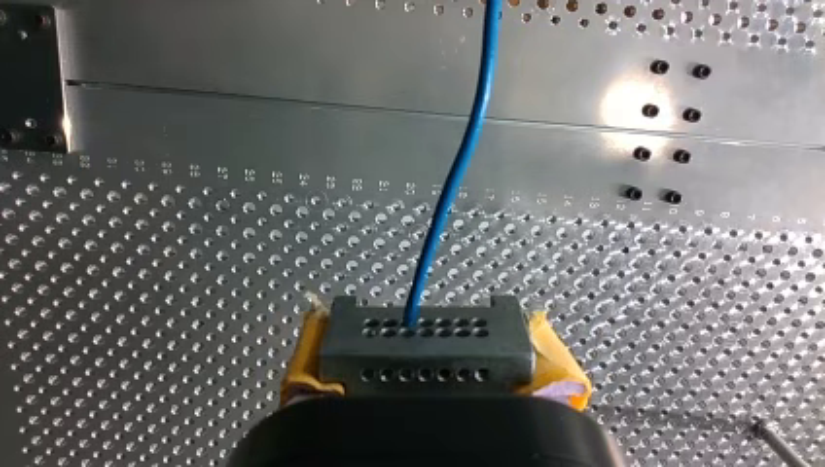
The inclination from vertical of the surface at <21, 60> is 88 degrees.
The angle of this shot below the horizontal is 74 degrees.
